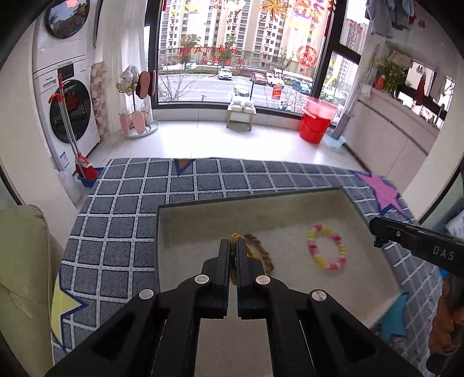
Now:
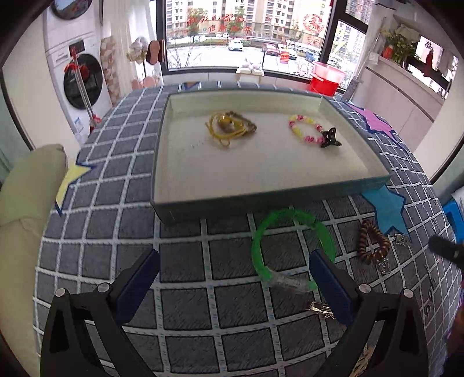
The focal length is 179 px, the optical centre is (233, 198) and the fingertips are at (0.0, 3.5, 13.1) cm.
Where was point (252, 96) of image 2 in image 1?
[263, 202]
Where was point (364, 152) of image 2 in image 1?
[381, 268]
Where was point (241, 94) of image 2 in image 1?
[250, 202]
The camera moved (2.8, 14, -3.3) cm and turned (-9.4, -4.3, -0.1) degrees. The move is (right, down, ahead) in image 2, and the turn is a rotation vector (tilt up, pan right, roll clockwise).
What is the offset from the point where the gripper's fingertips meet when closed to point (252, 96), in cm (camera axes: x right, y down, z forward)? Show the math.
In image 1: (263, 202)
Lens distortion: too large to triangulate
Depth ~ 26.2 cm
Right of the camera ~ 3.1 cm
Down from the camera ~ -17.0 cm
Offset = (right, down, depth) - fingertips = (3.1, -17.0, 26.2) - (0.0, 3.5, 13.1) = (3.1, -20.5, 13.1) cm
Is that point where the fingertips would close? no
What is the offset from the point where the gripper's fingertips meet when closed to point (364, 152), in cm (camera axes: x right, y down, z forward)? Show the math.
In image 1: (381, 268)
Lens distortion: too large to triangulate
Depth ~ 21.9 cm
Right of the camera ~ 20.5 cm
Down from the camera ~ -7.2 cm
Offset = (right, down, depth) - fingertips = (20.5, -7.2, 21.9) - (0.0, 3.5, 13.1) = (20.5, -10.7, 8.8) cm
Is that point where the fingertips would close? no
